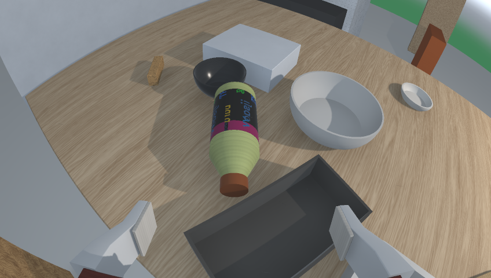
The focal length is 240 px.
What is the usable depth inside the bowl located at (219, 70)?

Approx. 3.7 cm

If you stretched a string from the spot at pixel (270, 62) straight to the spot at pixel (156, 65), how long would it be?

Approx. 20.0 cm

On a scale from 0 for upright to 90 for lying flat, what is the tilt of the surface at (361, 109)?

Approx. 32°

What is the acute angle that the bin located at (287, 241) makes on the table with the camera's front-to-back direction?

Approx. 51°

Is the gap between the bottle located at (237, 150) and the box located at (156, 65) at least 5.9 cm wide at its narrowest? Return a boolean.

True

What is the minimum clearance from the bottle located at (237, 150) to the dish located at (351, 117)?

Approx. 4.8 cm

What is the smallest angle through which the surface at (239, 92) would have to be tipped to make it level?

Approx. 9°

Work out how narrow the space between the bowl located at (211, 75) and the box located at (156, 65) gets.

Approx. 7.2 cm

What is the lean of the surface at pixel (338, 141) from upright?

Approx. 6°

